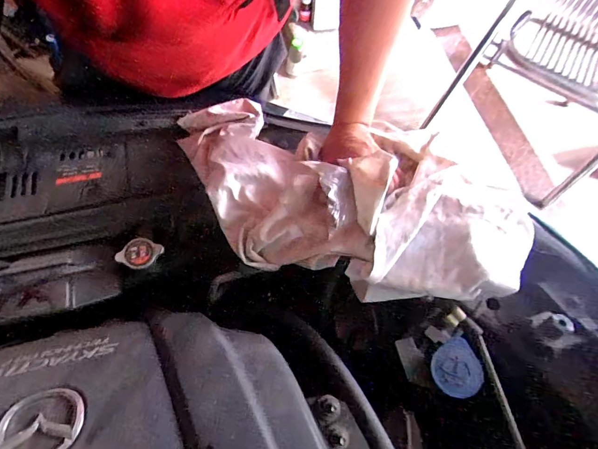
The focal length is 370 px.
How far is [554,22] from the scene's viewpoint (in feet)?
4.297

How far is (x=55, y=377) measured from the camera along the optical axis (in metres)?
0.371

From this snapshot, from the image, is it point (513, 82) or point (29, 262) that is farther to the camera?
point (513, 82)

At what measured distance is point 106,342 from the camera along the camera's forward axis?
40.5 centimetres

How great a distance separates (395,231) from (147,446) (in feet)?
1.135

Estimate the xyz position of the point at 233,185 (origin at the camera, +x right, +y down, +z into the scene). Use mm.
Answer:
(-90, -53, 494)

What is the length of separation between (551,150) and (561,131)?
0.076 m

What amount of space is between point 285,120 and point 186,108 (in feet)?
0.540

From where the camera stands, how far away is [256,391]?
0.379 m

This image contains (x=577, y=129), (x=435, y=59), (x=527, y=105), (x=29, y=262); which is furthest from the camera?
(x=435, y=59)

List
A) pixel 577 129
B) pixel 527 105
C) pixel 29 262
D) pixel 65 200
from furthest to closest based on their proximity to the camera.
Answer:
pixel 527 105
pixel 577 129
pixel 65 200
pixel 29 262

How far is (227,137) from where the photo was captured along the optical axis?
1.770 ft

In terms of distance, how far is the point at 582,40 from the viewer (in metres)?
1.292

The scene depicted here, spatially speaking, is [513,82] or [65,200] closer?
[65,200]

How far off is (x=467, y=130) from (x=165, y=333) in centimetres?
161.8

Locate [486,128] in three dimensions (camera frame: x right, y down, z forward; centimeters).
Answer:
(77.4, -40.3, 163.3)

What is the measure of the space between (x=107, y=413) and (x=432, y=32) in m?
2.013

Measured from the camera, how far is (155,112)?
1.915ft

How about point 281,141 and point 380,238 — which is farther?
point 281,141

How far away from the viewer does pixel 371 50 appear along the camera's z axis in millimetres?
484

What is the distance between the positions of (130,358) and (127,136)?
0.350 metres

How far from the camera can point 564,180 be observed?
4.401 feet

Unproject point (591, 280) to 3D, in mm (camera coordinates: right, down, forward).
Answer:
(345, 66, 478)
